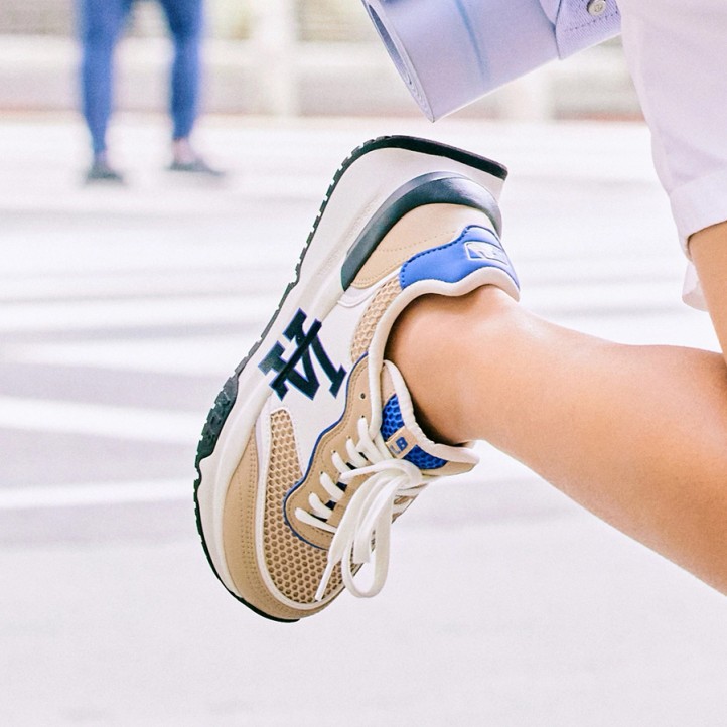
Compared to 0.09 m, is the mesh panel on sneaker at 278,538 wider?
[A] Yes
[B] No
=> B
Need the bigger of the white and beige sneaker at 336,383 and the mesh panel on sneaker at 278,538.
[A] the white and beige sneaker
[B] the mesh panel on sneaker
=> A
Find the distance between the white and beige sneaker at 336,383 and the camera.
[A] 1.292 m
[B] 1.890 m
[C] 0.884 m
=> C
